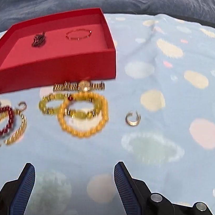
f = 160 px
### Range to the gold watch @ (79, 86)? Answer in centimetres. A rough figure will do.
23 centimetres

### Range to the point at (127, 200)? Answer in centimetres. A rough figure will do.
9 centimetres

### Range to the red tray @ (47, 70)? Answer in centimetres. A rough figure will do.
22 centimetres

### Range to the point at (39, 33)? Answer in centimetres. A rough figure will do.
39 centimetres

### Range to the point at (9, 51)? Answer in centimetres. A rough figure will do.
34 centimetres

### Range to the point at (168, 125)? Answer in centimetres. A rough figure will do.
19 centimetres

